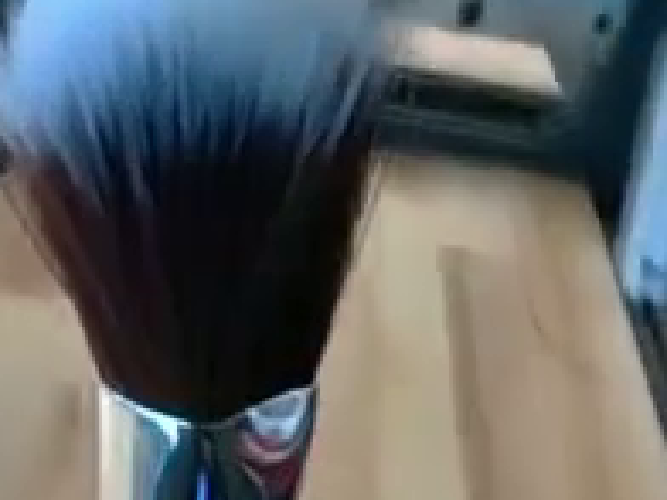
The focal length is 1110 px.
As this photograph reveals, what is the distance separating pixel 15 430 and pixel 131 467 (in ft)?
1.273

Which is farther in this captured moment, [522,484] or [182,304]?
[522,484]

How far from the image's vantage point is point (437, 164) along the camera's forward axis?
2.298 ft

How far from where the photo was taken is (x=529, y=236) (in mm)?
660

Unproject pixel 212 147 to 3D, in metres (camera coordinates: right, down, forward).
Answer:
(-0.007, -0.006, 0.067)

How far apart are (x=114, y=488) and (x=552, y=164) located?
66.0 cm

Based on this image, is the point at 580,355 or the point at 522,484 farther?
the point at 580,355

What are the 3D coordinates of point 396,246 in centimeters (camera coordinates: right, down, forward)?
(3.0, -0.1, 61.8)

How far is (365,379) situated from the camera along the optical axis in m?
0.523

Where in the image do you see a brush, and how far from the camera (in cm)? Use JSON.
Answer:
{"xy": [182, 294], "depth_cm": 6.8}

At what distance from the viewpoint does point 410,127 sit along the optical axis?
69.9 centimetres

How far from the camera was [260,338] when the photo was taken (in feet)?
0.229

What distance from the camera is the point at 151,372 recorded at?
0.227 ft

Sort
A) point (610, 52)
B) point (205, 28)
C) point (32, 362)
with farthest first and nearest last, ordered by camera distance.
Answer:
point (610, 52) > point (32, 362) > point (205, 28)

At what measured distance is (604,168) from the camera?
2.322ft

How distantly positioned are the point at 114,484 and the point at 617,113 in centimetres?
64.8

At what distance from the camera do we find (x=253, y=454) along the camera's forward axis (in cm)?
7.1
